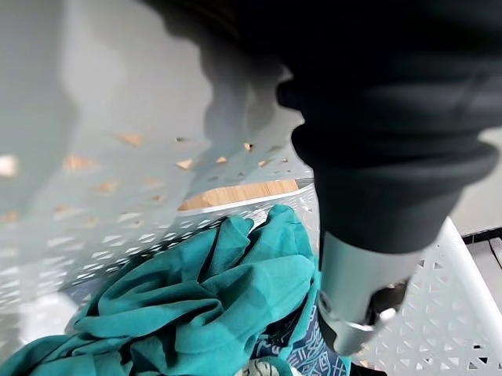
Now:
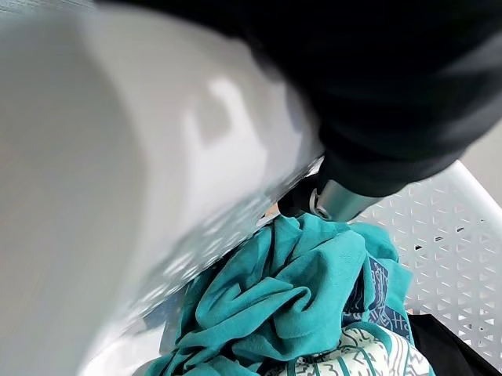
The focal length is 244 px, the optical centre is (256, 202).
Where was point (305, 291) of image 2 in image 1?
[216, 304]
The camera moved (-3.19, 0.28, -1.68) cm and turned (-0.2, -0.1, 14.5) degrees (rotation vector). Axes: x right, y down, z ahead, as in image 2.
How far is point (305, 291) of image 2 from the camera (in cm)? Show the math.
In image 1: (216, 304)
Lens distortion: small
Without the rotation = (216, 304) rotated by (0.2, 0.1, -14.5) degrees = (243, 310)
Disparity in x = 243 − 305 = -62 px
Pixels from centre = 243 − 256 = -13 px
Depth = (focal length × move right − pixels from centre × move ahead) / disparity = (244 × (-3.19) − (-13) × (-1.68)) / (-62) = (-778.36 − 21.84) / (-62) = -800.2 / (-62) = 12.9 cm
